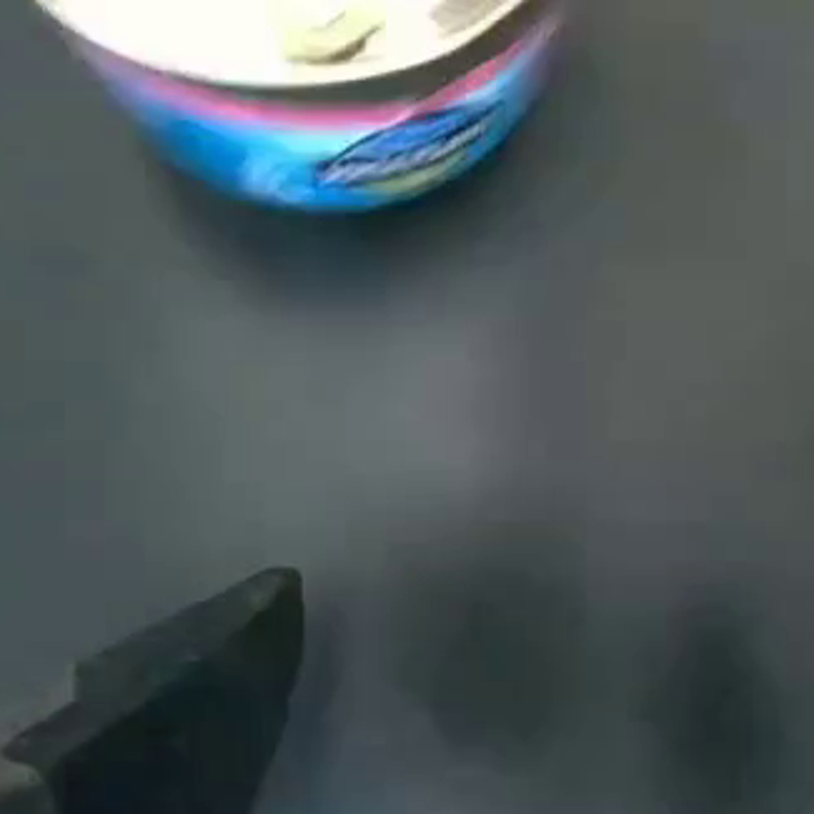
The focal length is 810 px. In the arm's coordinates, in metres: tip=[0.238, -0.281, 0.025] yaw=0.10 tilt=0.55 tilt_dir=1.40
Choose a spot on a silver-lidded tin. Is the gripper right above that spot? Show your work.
Silver-lidded tin: at (324, 101)
Going straight down, the gripper lands at: (549, 601)
Error right in the picture ≈ -0.035 m
Error up in the picture ≈ 0.059 m
Picture right, in the arm's axes = (cos(yaw), sin(yaw)) = (cos(0.10), sin(0.10)) = (0.995, 0.100)
Picture up, in the arm's axes = (-sin(yaw), cos(yaw)) = (-0.100, 0.995)
Move = error right × picture right + error up × picture up = -0.035 × (0.995, 0.100) + 0.059 × (-0.100, 0.995) = (-0.041, 0.055) m
New position = tip + move = (0.238, -0.281) + (-0.041, 0.055) = (0.197, -0.226) m
Length of the move = √((-0.041)² + 0.055²) = 0.069 m
Lined up (within 0.02 m)? 0.069 ≥ 0.02, so no
